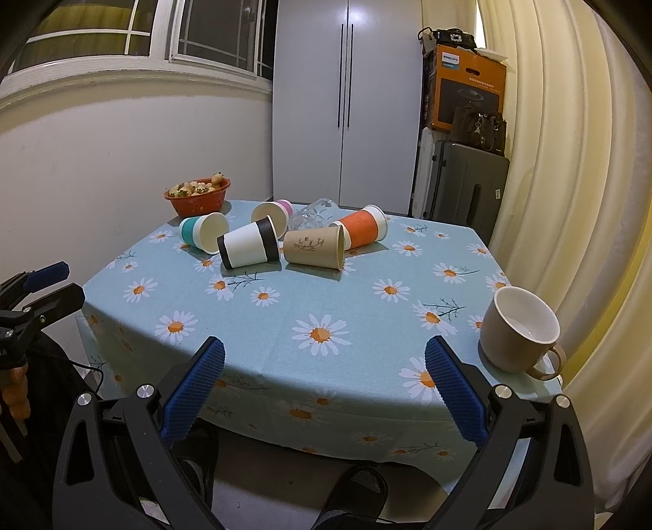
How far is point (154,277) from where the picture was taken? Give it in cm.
36.5 cm.

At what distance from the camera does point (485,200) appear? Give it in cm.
105.2 cm.

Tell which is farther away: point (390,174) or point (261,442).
Point (390,174).

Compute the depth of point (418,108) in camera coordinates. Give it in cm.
129.8 cm.

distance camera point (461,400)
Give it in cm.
7.2 cm.

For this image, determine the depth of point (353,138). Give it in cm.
151.1 cm.

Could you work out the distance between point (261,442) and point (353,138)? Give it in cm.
169.7 cm.

